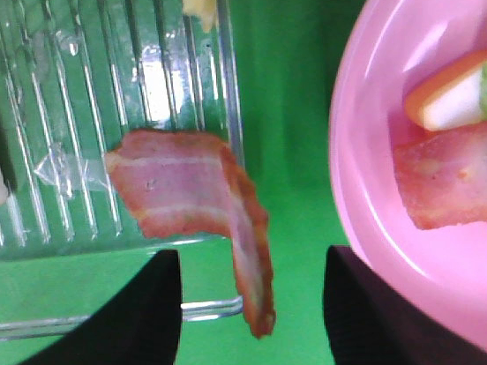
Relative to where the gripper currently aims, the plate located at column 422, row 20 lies 68 mm right and 64 mm up.
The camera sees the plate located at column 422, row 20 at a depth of 172 mm.
